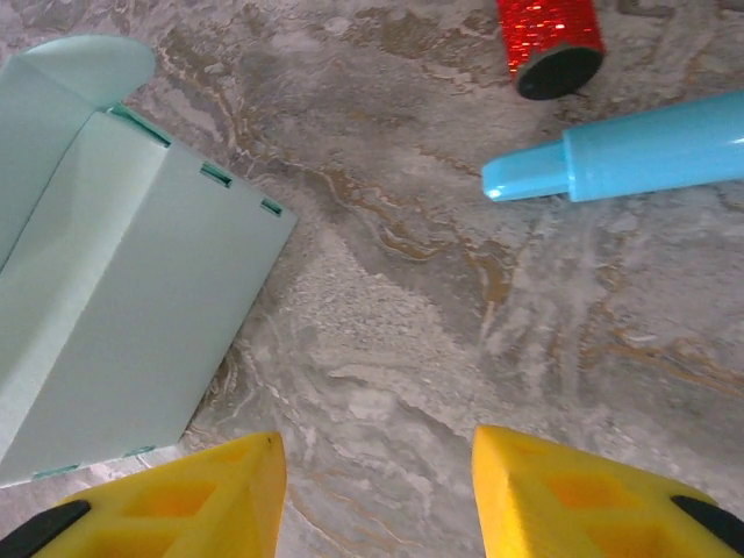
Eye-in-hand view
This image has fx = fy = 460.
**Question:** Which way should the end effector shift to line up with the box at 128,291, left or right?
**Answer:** Left.

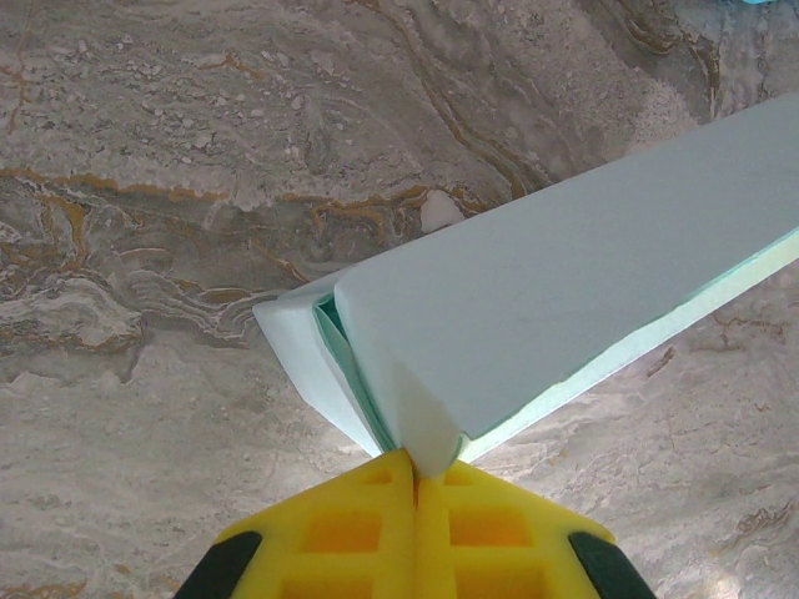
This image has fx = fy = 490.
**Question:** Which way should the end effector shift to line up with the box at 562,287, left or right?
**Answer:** Right.

